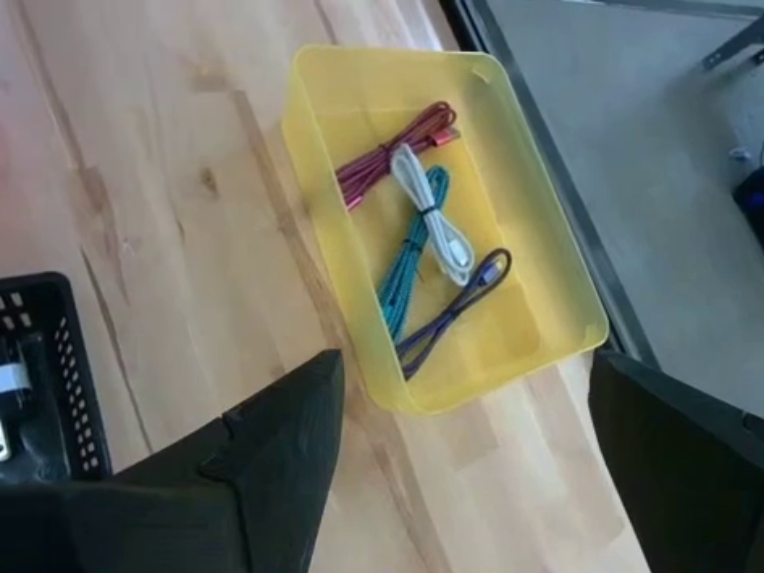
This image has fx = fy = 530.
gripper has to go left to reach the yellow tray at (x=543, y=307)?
nope

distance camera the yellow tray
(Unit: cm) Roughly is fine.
Maybe 46 cm.

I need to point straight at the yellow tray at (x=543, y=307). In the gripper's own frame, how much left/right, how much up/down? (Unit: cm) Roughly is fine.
Move 9 cm to the right and 12 cm down.

